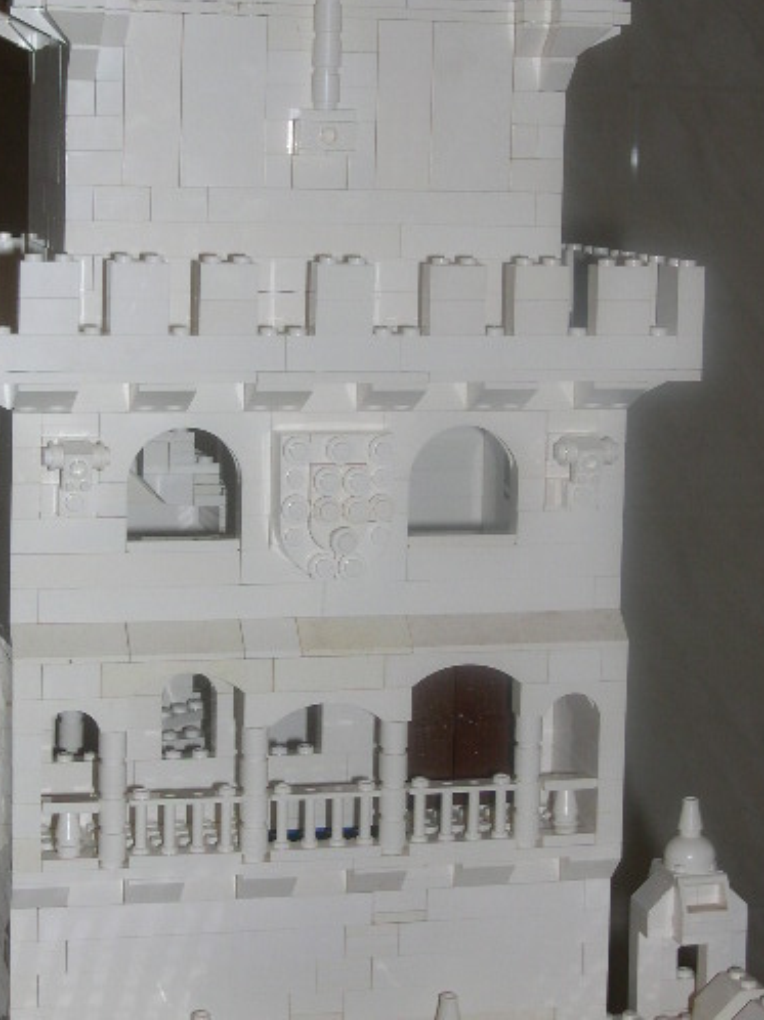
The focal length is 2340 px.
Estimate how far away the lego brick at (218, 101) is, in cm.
65.6
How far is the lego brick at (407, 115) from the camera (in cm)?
66.8
